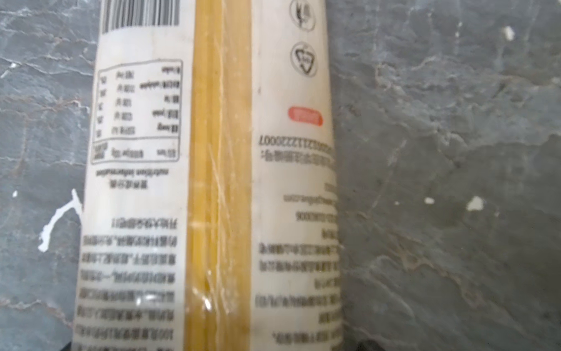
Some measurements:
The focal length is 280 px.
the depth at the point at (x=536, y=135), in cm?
Somewhere near 12.9cm.

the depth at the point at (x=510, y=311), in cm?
11.3cm or so.

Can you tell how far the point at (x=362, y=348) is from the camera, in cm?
Depth: 9.6cm.

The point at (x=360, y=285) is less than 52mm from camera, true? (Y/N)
N

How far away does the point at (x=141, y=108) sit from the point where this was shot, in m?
Somewhere near 0.083m.

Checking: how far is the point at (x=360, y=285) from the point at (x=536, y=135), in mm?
Approximately 87mm.

